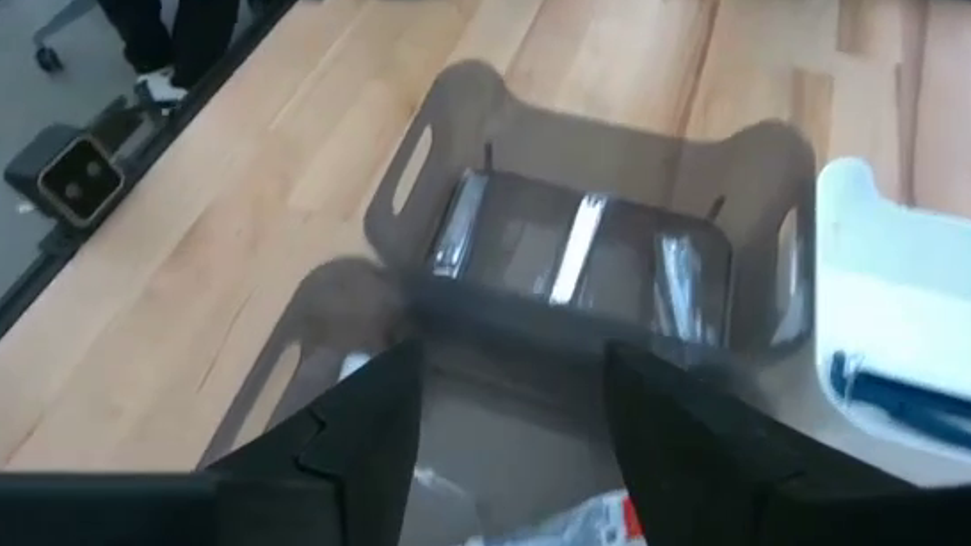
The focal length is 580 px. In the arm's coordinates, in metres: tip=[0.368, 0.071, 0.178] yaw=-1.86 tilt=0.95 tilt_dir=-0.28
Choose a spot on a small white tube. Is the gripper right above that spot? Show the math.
Small white tube: pixel (541, 539)
Going straight down, the gripper lands at: (501, 530)
Offset right in the picture ~ 0.017 m
Offset up in the picture ~ -0.008 m
Picture right, in the arm's axes = (cos(yaw), sin(yaw)) = (cos(-1.86), sin(-1.86)) = (-0.285, -0.958)
Picture up, in the arm's axes = (-sin(yaw), cos(yaw)) = (0.958, -0.285)
Move = offset right * picture right + offset up * picture up = 0.017 * (-0.285, -0.958) + (-0.008) * (0.958, -0.285) = (-0.013, -0.014) m
Goal = tip + move = (0.368, 0.071) + (-0.013, -0.014) = (0.355, 0.057) m
Distance to move = sqrt((-0.013)**2 + (-0.014)**2) = 0.019 m
Lined up (within 0.02 m)? 0.019 < 0.02, so yes
